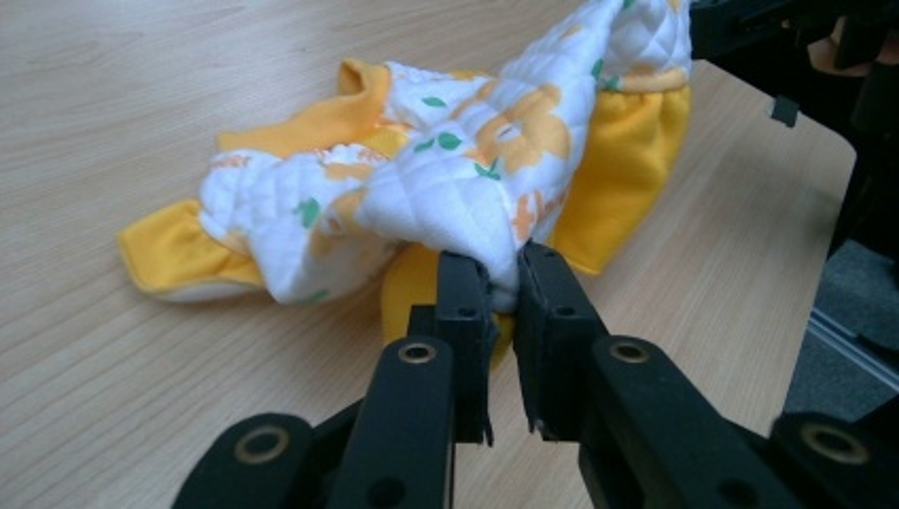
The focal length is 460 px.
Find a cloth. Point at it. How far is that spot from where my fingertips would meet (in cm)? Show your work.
Where the fingertips would meet: at (491, 280), depth ≈ 11.2 cm
Cloth: at (304, 194), depth ≈ 18.7 cm
Forward = object depth − fingertip depth = 18.7 − 11.2 = 7.5 cm
Right of the fingertips ≈ -6.9 cm
Down from the fingertips ≈ -3.1 cm
Total distance = √(forward² + right² + down²) = √(7.5² + (-6.9)² + (-3.1)²) = 10.7 cm
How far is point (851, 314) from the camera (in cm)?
113.0
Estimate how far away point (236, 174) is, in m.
0.203
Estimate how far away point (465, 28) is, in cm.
37.0
